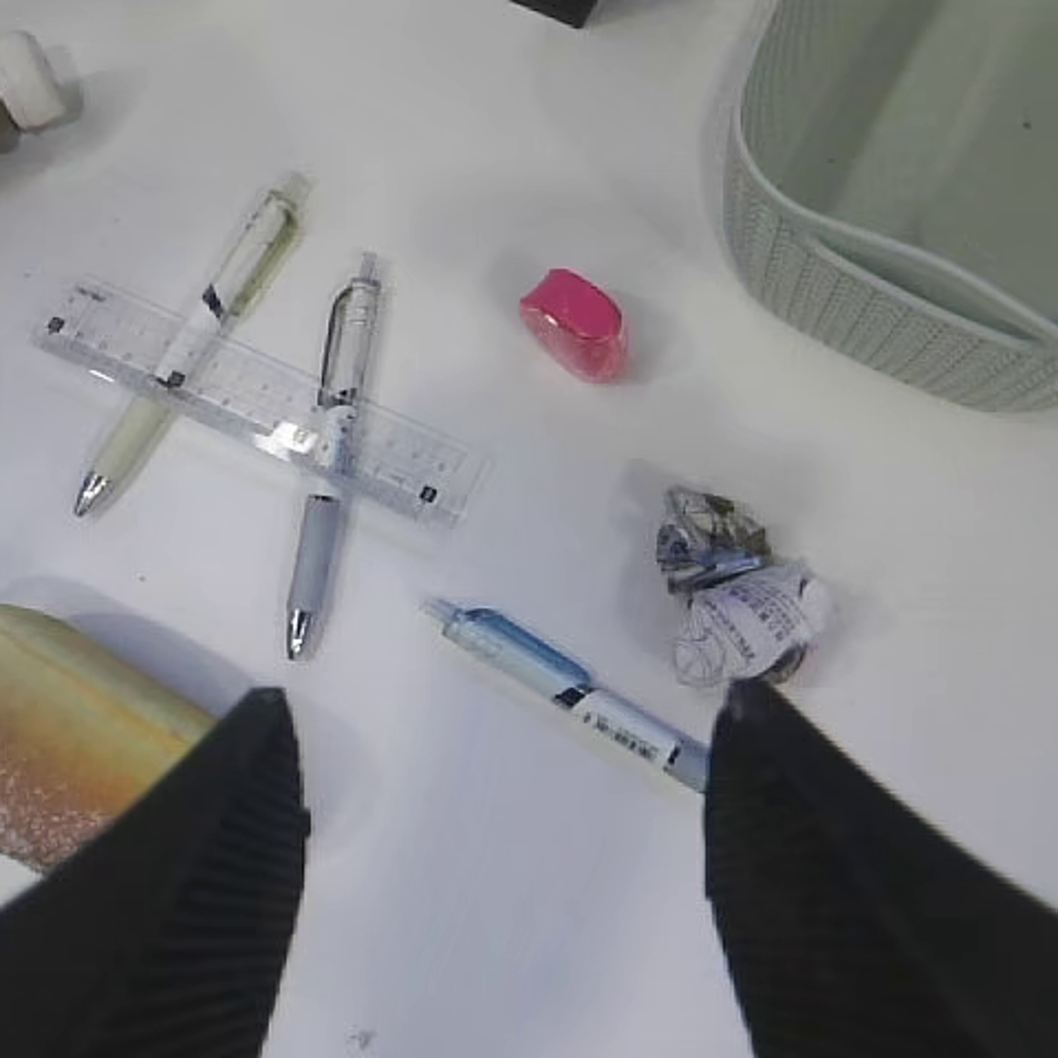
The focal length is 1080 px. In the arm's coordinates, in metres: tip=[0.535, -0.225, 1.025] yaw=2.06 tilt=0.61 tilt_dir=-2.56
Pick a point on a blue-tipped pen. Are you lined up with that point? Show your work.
Blue-tipped pen: at (569, 691)
Spot straight below the gripper: (534, 697)
Error right in the image ≈ 0.011 m
Error up in the image ≈ 0.002 m
Image right, in the arm's axes = (cos(yaw), sin(yaw)) = (cos(2.06), sin(2.06)) = (-0.470, 0.883)
Image up, in the arm's axes = (-sin(yaw), cos(yaw)) = (-0.883, -0.470)
Move = error right × image right + error up × image up = 0.011 × (-0.470, 0.883) + 0.002 × (-0.883, -0.470) = (-0.007, 0.009) m
Goal = tip + move = (0.535, -0.225) + (-0.007, 0.009) = (0.528, -0.216) m
Length of the move = √((-0.007)² + 0.009²) = 0.011 m
Lined up (within 0.02 m)? 0.011 < 0.02, so yes
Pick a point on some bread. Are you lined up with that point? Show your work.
Bread: at (54, 728)
Spot straight below the gripper: (534, 697)
Error right in the image ≈ -0.133 m
Error up in the image ≈ -0.006 m
Image right, in the arm's axes = (cos(yaw), sin(yaw)) = (cos(2.06), sin(2.06)) = (-0.470, 0.883)
Image up, in the arm's axes = (-sin(yaw), cos(yaw)) = (-0.883, -0.470)
Move = error right × image right + error up × image up = -0.133 × (-0.470, 0.883) + (-0.006) × (-0.883, -0.470) = (0.068, -0.115) m
Goal = tip + move = (0.535, -0.225) + (0.068, -0.115) = (0.603, -0.340) m
Length of the move = √(0.068² + (-0.115)²) = 0.134 m
Lined up (within 0.02 m)? 0.134 ≥ 0.02, so no
